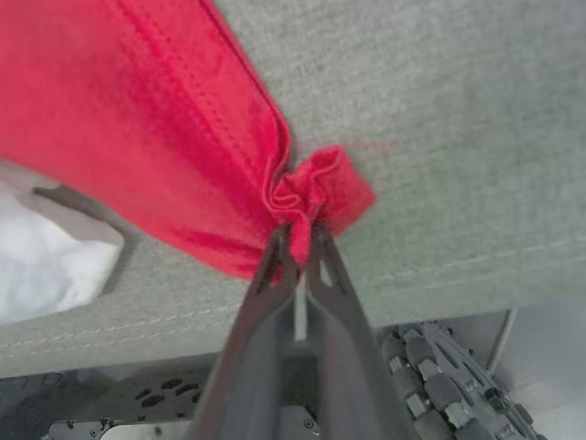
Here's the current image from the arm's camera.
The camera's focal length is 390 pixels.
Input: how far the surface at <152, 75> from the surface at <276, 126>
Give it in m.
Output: about 0.036 metres
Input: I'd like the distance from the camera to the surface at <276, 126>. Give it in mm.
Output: about 97 millimetres
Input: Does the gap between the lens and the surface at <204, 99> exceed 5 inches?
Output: no
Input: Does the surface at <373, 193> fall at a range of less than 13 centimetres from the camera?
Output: yes
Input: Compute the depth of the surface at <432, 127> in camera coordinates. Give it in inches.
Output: about 3.5 inches
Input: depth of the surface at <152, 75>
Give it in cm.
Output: about 10.1 centimetres
